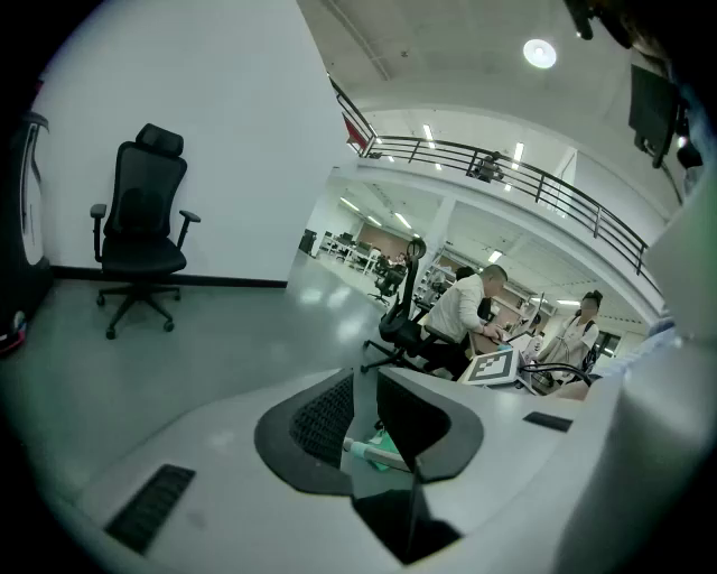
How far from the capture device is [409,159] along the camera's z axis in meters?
3.048

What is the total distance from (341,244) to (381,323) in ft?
13.863

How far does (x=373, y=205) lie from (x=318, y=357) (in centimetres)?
503.9

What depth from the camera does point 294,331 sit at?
55.87 inches

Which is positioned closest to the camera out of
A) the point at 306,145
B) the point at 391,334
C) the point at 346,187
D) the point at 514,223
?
the point at 391,334

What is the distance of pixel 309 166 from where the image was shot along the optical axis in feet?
5.038

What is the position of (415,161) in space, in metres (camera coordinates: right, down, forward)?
(1.147, -2.655, 3.046)

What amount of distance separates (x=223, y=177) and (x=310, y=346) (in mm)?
1591

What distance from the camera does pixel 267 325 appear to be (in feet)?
4.258

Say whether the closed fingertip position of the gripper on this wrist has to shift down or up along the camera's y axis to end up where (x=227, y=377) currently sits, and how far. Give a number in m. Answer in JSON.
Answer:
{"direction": "down", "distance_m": 0.449}

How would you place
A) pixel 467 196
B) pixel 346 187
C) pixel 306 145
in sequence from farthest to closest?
pixel 346 187
pixel 467 196
pixel 306 145

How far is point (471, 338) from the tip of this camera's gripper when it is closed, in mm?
1065

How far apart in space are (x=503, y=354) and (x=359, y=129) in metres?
5.072

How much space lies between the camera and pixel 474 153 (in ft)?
7.802

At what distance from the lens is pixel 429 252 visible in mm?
2798

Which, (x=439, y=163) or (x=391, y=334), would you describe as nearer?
(x=391, y=334)

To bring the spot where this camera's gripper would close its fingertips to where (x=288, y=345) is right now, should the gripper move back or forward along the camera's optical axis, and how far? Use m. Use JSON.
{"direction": "forward", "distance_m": 1.105}

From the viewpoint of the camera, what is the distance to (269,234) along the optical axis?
5.256 feet

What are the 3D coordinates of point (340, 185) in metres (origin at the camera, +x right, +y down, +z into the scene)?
(-0.648, -3.063, 4.676)

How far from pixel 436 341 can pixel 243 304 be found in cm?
164.8

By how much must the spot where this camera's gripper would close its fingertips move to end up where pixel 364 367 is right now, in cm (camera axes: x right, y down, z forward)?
(2.0, 62.3, 121.6)

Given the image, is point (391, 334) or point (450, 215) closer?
point (391, 334)

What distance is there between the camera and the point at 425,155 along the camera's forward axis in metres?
2.914

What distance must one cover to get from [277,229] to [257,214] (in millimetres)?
274

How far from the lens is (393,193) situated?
4059 mm

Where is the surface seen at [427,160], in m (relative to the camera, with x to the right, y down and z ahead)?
(1.341, -2.548, 2.845)

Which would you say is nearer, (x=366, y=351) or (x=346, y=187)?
(x=366, y=351)
